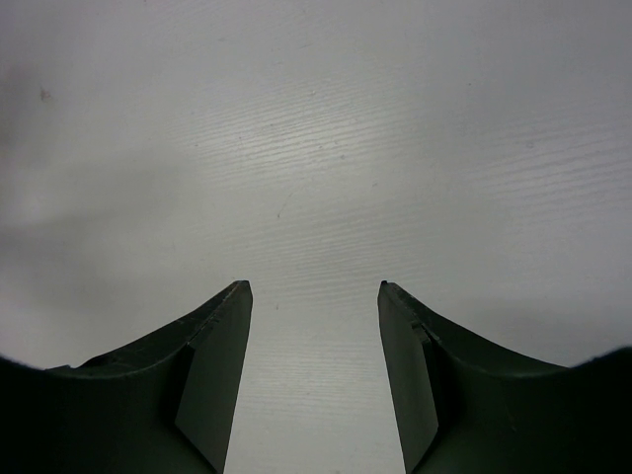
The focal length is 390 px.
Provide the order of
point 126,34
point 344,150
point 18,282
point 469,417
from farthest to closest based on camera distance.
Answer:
point 18,282 > point 126,34 > point 344,150 > point 469,417

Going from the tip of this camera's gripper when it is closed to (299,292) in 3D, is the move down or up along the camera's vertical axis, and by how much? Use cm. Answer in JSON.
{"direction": "down", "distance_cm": 2.1}

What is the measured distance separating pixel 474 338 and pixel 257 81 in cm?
25.1

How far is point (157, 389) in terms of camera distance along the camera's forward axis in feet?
0.212

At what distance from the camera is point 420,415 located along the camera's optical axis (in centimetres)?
8.7

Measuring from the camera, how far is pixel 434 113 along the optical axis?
0.240 metres

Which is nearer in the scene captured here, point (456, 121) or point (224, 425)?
point (224, 425)

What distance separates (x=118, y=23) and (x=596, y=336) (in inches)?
16.55

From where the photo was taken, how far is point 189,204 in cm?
31.6

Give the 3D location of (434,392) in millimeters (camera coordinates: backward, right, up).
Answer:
(-76, 24, -31)

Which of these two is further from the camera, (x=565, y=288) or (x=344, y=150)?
(x=344, y=150)

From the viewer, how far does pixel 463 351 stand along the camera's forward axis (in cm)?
7.9

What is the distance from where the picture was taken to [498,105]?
22.7cm

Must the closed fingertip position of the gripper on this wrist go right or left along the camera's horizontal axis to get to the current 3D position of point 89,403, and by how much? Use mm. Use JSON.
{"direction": "left", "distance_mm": 28}

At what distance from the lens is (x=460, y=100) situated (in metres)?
0.234

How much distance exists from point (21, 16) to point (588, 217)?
505 millimetres

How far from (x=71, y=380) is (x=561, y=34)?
10.58 inches

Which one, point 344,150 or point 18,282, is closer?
point 344,150

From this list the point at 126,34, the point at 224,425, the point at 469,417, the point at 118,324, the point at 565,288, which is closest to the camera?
the point at 469,417

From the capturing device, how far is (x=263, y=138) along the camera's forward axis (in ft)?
0.938

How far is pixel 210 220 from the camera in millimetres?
309

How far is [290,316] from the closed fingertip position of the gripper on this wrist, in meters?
0.146

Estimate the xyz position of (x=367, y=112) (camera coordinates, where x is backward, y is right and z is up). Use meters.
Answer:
(-0.256, 0.036, 0.081)

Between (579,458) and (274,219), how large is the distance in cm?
25.7

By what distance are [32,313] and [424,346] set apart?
0.453 metres

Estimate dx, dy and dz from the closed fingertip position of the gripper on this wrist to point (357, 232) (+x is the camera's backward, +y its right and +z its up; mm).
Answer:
(-116, 31, 23)

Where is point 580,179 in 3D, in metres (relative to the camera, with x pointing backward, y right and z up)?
(-0.215, 0.149, 0.031)
